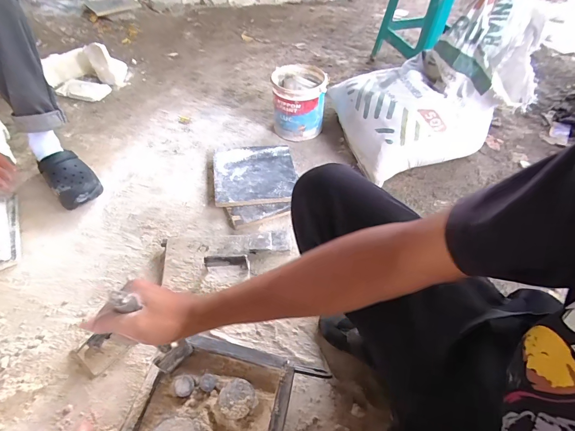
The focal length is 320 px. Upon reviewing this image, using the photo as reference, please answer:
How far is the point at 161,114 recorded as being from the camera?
46.20 inches

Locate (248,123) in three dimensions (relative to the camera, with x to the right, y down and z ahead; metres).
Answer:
(-0.141, -0.335, 1.177)

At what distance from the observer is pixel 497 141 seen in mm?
1200

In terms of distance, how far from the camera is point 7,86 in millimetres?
725

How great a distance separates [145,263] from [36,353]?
0.889ft

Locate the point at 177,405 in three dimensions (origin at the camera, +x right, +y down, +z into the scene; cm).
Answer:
(-17.9, 30.9, 52.9)

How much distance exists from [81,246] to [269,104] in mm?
799

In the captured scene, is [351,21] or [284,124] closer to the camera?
[284,124]

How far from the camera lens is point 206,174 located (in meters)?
0.995

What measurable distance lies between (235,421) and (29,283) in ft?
1.936

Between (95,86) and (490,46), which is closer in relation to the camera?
(490,46)

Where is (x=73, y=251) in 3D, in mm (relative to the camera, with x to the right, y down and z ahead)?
(-531, 90, 806)

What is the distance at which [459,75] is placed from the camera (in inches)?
37.07

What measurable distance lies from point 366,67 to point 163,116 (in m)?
0.960

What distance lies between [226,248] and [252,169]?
280 millimetres

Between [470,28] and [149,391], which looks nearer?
[149,391]

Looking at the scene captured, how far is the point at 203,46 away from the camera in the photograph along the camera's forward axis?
1.559 meters

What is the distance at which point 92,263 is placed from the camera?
2.608ft

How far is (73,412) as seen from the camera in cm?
60.7

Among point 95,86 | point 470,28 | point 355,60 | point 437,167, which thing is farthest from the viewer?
point 355,60

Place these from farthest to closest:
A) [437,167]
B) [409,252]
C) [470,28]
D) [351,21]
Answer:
[351,21] > [437,167] > [470,28] > [409,252]

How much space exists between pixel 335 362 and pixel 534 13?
3.656 feet

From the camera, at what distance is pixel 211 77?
1361mm
